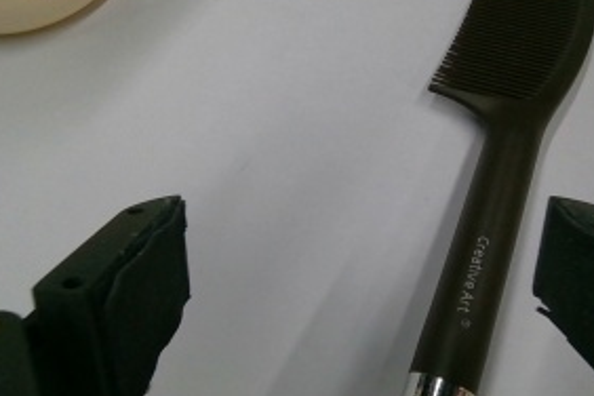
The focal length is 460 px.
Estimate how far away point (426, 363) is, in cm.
12.6
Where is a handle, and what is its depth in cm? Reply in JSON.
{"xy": [456, 335], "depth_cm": 12.7}
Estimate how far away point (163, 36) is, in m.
0.196
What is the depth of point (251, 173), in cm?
16.8
